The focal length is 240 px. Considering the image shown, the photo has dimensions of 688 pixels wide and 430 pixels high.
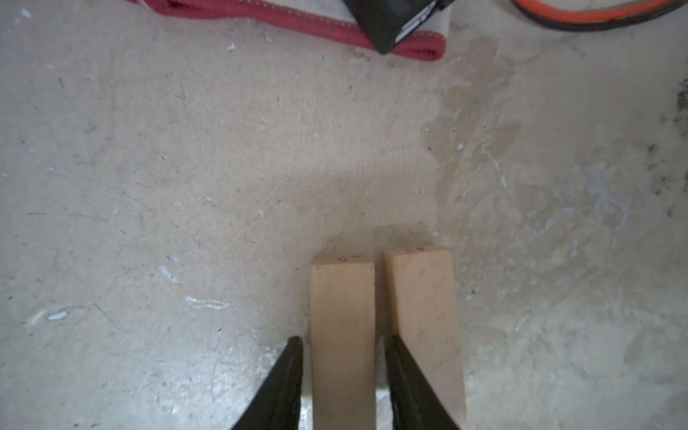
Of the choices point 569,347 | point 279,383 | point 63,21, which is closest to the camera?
point 279,383

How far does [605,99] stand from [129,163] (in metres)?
0.218

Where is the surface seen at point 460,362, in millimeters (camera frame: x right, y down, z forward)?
(45, 53, 92)

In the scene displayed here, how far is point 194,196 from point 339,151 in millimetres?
63

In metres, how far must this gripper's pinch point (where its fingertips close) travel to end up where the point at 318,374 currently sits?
0.012

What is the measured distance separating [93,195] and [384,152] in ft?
0.394

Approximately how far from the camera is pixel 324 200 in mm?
105

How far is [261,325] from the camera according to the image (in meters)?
0.103

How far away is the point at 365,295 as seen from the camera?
0.088m

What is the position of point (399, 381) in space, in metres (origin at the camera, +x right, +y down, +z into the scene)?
(0.016, 0.046, 0.071)

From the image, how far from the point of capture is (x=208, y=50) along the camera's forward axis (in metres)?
0.101

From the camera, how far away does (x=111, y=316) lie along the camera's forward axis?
0.098 m

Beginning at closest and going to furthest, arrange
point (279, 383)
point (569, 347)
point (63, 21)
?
1. point (279, 383)
2. point (63, 21)
3. point (569, 347)

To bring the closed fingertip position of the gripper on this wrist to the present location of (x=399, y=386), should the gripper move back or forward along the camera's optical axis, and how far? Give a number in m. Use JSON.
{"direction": "back", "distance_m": 0.024}

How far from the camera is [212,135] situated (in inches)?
3.98

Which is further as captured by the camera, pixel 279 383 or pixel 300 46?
pixel 300 46

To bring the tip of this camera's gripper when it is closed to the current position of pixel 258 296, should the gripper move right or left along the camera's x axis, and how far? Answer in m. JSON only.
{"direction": "left", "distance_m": 0.035}

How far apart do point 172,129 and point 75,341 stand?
0.088 meters

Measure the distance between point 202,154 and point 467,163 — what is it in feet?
0.380

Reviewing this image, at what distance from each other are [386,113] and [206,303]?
108mm

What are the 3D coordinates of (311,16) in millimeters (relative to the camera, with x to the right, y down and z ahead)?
(-13, -74, 97)

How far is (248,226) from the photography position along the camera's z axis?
0.336 ft

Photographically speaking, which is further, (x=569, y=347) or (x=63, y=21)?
(x=569, y=347)

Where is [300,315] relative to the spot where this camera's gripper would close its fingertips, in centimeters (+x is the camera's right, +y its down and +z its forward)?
(-1.7, -0.9, 1.0)

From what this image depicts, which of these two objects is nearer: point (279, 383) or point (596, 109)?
point (279, 383)

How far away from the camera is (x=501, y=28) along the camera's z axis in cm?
11.3

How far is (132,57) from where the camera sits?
0.098m
